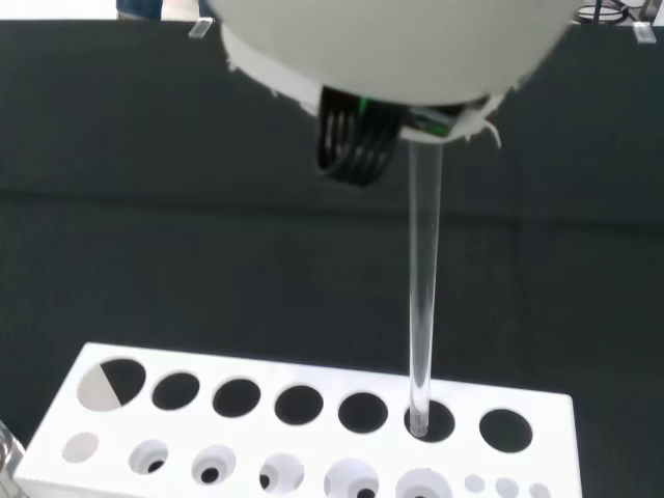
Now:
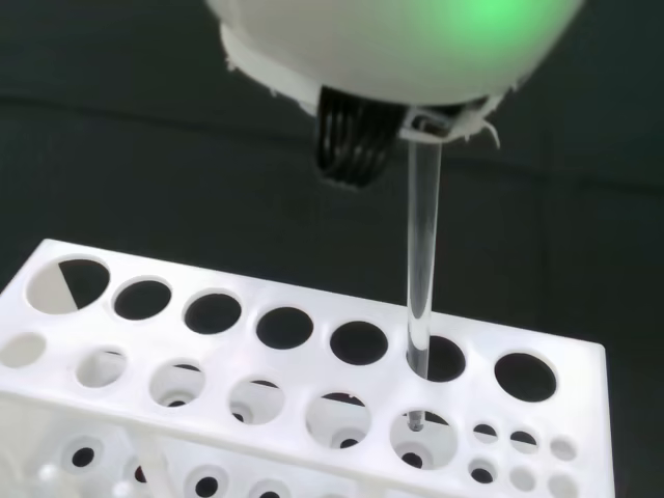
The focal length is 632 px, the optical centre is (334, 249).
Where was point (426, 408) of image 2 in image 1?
[425, 466]
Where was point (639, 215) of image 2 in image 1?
[608, 254]
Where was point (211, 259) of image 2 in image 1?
[226, 333]
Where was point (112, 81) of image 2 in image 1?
[121, 170]
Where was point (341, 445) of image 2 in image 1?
[358, 495]
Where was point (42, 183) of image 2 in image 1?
[68, 275]
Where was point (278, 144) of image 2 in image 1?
[277, 217]
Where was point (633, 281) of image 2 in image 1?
[606, 318]
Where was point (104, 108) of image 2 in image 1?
[116, 197]
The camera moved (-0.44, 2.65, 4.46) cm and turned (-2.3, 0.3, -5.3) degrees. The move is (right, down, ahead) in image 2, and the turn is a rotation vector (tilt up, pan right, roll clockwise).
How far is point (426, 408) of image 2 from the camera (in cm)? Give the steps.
Same point in image 1: (425, 466)
Lens distortion: small
Without the rotation = (425, 466) rotated by (2.3, -0.3, 5.3) degrees = (401, 445)
Disparity in y = 445 - 408 = 37 px
Pixels from centre = 445 - 249 = 196 px
Depth = (focal length * move down - pixels from centre * move ahead) / disparity = (632 * 2.65 - 196 * 4.46) / 37 = (1674.8 - 874.16) / 37 = 800.64 / 37 = 21.6 cm
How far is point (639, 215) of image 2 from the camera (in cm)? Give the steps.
Same point in image 1: (608, 254)
Lens distortion: small
Without the rotation = (608, 254) rotated by (2.3, -0.3, 5.3) degrees = (604, 254)
Disparity in y = 254 - 215 = 39 px
Pixels from centre = 254 - 249 = 5 px
Depth = (focal length * move down - pixels from centre * move ahead) / disparity = (632 * 2.65 - 5 * 4.46) / 39 = (1674.8 - 22.3) / 39 = 1652.5 / 39 = 42.4 cm
